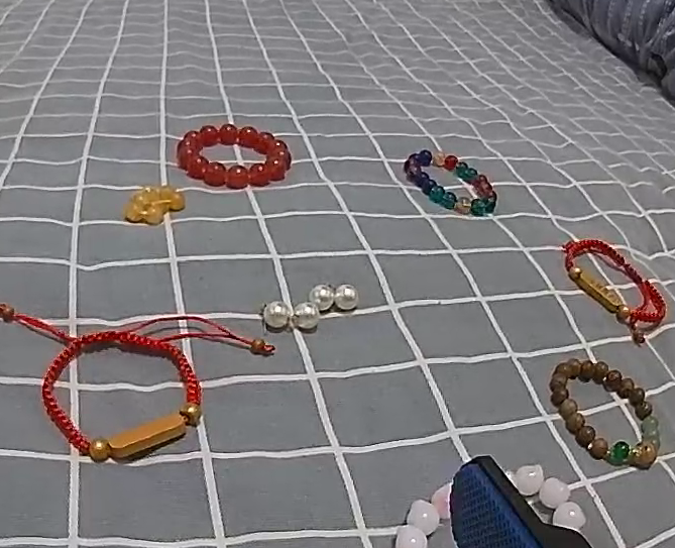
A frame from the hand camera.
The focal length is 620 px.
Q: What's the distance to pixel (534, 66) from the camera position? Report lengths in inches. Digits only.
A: 28.3
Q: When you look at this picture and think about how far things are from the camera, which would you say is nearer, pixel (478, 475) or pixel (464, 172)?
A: pixel (478, 475)
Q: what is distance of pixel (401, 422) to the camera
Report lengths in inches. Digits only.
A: 9.5
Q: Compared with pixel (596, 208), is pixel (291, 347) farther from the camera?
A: no
